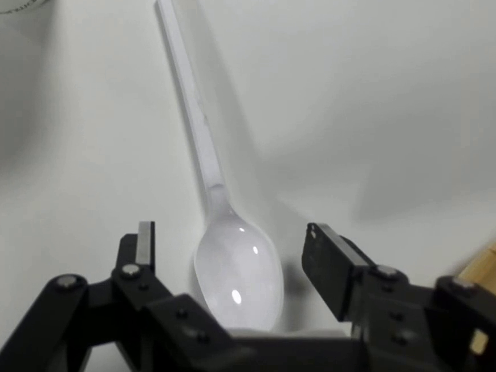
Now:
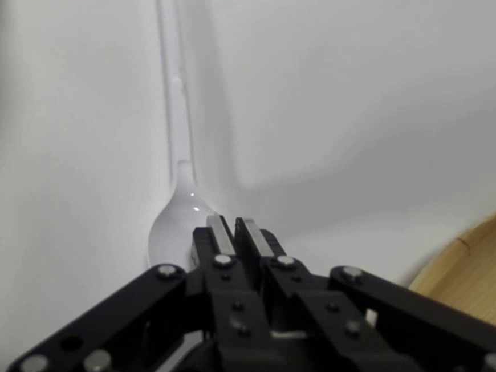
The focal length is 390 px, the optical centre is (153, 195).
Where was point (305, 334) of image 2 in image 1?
on the gripper
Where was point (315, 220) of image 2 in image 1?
[351, 232]
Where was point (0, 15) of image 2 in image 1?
[51, 40]
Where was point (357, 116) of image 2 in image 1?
[390, 135]
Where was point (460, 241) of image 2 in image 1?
[491, 251]
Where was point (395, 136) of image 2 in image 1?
[425, 153]
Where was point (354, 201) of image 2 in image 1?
[387, 213]
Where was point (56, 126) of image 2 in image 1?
[104, 144]
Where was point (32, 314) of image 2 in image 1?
hidden
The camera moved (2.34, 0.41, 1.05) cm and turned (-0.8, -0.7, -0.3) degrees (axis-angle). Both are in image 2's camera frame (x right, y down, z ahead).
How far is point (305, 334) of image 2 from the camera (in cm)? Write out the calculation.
Same point in image 1: it moves with the camera, so can't triangulate
Depth ~ 9.4 cm
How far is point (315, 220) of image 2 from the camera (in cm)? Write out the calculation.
Same point in image 1: (351, 232)
Lens distortion: small
Corrected for the turn = (351, 232) rotated by (0.8, 0.7, 0.3) degrees = (357, 228)
Disparity in x = 357 - 315 = 42 px
Pixels from centre = 357 - 153 = 204 px
Depth = (focal length * move right - pixels from centre * move ahead) / disparity = (390 * 2.34 - 204 * 1.05) / 42 = (912.6 - 214.2) / 42 = 698.4 / 42 = 16.6 cm
